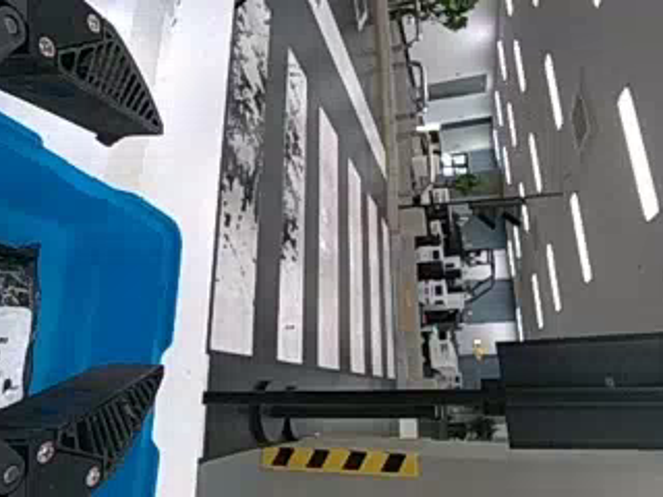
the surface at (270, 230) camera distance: 8.8 ft
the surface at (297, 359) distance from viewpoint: 9.6 ft
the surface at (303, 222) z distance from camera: 10.7 ft
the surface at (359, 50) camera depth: 19.5 ft
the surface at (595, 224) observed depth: 18.1 ft
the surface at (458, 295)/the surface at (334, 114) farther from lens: the surface at (458, 295)
